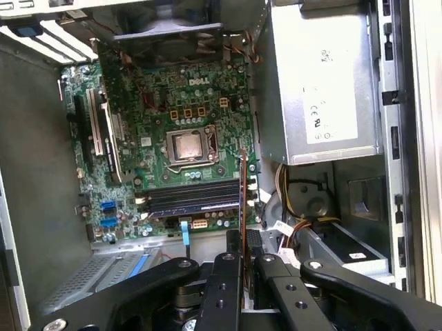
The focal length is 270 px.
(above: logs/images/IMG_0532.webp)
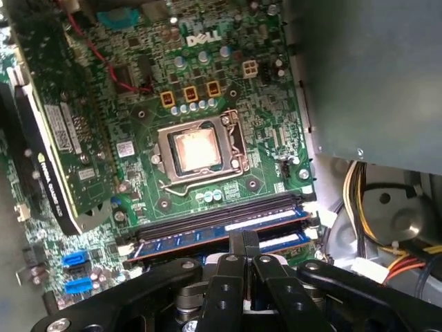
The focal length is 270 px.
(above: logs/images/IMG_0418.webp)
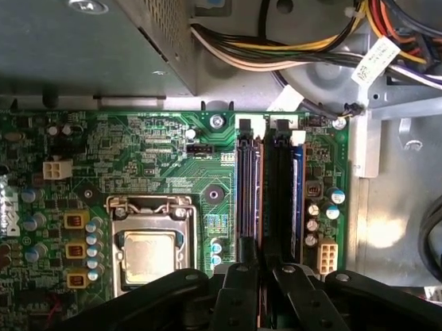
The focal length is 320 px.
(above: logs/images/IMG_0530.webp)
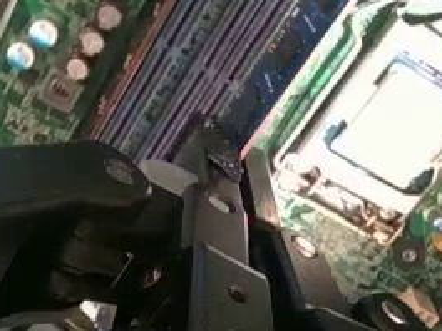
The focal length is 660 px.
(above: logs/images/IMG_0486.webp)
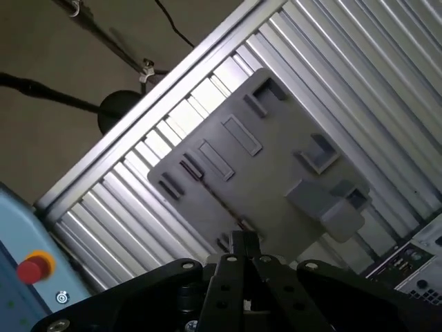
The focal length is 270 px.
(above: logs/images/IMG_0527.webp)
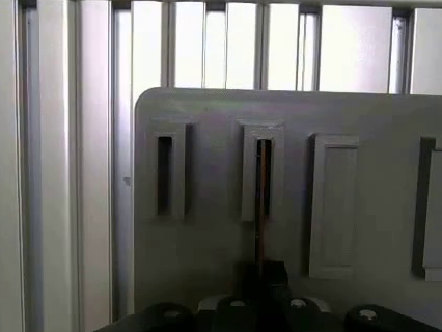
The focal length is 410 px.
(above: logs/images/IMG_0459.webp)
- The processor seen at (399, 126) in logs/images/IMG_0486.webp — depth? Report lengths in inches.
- Looking through the camera, the processor seen at (399, 126) in logs/images/IMG_0486.webp is about 8.2 in away.
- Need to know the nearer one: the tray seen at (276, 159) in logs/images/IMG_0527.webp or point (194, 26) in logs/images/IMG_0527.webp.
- From the camera's viewpoint, the closer of the tray seen at (276, 159) in logs/images/IMG_0527.webp and point (194, 26) in logs/images/IMG_0527.webp is the tray seen at (276, 159) in logs/images/IMG_0527.webp.
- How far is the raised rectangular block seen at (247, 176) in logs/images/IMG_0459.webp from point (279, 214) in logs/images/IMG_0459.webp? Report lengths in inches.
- From the raised rectangular block seen at (247, 176) in logs/images/IMG_0459.webp to point (279, 214) in logs/images/IMG_0459.webp it is 0.7 in.
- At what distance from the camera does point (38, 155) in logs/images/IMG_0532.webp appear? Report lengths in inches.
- Measured from the camera, point (38, 155) in logs/images/IMG_0532.webp is 11.9 in away.
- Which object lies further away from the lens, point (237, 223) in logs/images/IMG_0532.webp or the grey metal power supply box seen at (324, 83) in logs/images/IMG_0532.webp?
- Of the pair point (237, 223) in logs/images/IMG_0532.webp and the grey metal power supply box seen at (324, 83) in logs/images/IMG_0532.webp, the one farther out is point (237, 223) in logs/images/IMG_0532.webp.
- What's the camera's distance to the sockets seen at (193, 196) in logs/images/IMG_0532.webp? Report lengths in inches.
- The sockets seen at (193, 196) in logs/images/IMG_0532.webp sits 14.6 in from the camera.
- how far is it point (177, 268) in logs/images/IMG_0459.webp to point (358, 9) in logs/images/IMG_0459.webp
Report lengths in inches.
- The Euclidean distance from point (177, 268) in logs/images/IMG_0459.webp to point (358, 9) in logs/images/IMG_0459.webp measures 5.2 in.
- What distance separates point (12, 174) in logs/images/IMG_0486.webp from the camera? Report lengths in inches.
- Relative to the camera, point (12, 174) in logs/images/IMG_0486.webp sits at a depth of 3.8 in.
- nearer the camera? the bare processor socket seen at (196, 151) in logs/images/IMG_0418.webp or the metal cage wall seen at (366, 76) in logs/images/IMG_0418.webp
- Of the bare processor socket seen at (196, 151) in logs/images/IMG_0418.webp and the metal cage wall seen at (366, 76) in logs/images/IMG_0418.webp, nearest the camera position is the metal cage wall.
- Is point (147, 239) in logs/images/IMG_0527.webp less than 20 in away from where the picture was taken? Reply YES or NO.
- YES.
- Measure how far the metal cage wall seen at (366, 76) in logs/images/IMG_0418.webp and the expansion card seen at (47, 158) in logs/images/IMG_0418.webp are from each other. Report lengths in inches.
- The expansion card seen at (47, 158) in logs/images/IMG_0418.webp lies at a distance from the metal cage wall seen at (366, 76) in logs/images/IMG_0418.webp of about 6.9 in.
